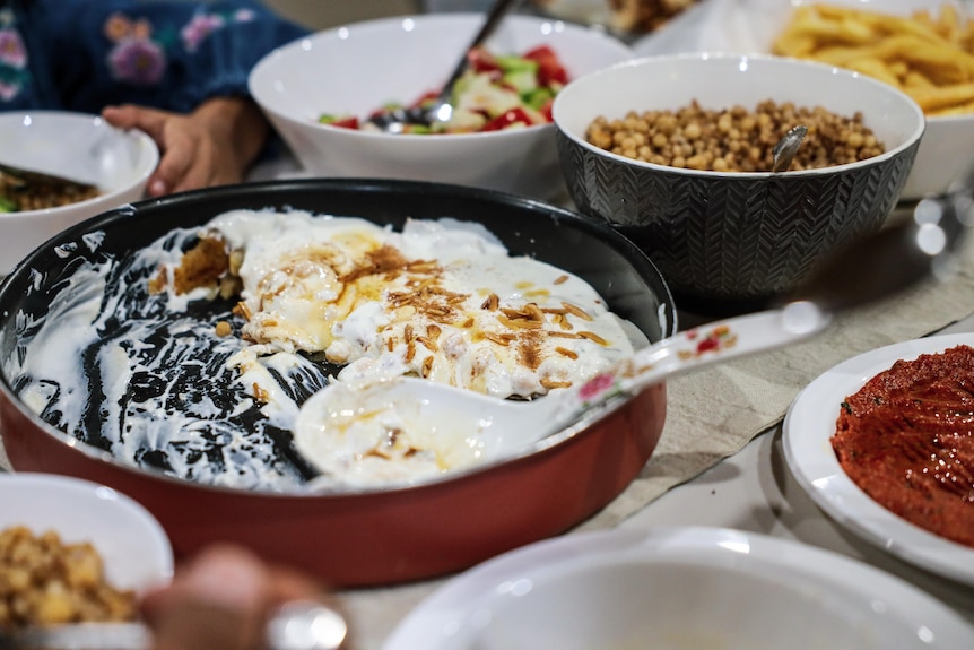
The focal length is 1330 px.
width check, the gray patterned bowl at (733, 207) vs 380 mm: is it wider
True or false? False.
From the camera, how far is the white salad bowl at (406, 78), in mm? 905 mm.
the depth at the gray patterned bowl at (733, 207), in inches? 24.7 in.
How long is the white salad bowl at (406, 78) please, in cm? 24.4 cm.
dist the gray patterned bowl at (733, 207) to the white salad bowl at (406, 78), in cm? 34.4 cm.
